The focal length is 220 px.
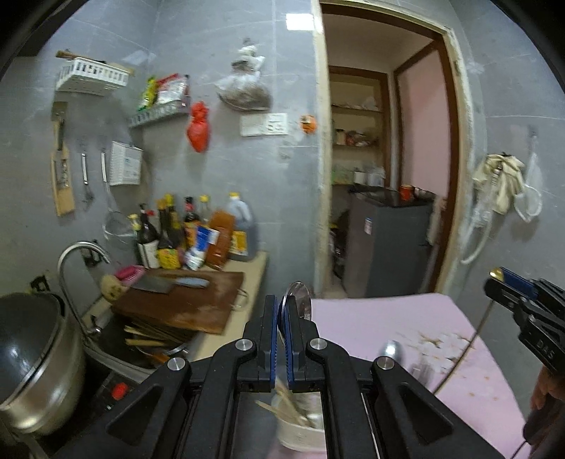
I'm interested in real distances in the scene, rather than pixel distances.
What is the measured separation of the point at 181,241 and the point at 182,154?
35.3 cm

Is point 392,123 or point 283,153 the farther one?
point 392,123

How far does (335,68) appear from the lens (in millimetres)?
1499

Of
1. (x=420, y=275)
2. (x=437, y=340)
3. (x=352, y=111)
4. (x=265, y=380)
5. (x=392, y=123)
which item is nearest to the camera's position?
(x=265, y=380)

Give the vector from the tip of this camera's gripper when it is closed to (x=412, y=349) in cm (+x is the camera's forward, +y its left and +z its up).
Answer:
(26.0, -30.7, -20.2)

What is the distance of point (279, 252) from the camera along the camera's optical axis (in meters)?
0.900

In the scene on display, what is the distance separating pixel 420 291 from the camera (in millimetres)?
1319

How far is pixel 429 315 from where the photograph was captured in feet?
1.570

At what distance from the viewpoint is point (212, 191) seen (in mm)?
817

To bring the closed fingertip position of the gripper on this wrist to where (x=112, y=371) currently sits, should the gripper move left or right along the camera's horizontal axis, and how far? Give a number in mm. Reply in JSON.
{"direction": "left", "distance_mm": 308}

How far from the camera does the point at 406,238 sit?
1.209 meters

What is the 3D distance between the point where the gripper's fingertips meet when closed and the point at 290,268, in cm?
79.7

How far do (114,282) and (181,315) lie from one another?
0.993ft

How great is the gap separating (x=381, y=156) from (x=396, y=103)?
0.572 meters

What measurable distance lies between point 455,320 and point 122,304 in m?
0.966

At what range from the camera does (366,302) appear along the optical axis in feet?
1.822

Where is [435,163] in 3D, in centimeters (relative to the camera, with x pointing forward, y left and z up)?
(112.9, -107.8, 57.1)

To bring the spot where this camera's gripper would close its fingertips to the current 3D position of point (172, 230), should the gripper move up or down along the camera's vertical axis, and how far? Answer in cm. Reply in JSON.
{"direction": "up", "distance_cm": 9.5}

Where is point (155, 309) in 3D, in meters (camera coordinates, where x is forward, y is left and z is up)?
(0.496, 0.329, -0.168)

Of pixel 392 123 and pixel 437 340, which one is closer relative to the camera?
pixel 437 340

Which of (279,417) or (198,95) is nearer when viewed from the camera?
(279,417)

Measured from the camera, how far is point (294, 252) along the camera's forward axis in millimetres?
897

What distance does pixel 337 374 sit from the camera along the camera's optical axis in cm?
6.2

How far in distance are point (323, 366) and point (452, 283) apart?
4.065ft

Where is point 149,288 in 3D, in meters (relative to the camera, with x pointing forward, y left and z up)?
(0.581, 0.401, -0.130)

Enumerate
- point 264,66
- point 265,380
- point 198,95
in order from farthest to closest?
point 198,95
point 264,66
point 265,380

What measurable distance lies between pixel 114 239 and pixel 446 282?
1535 mm
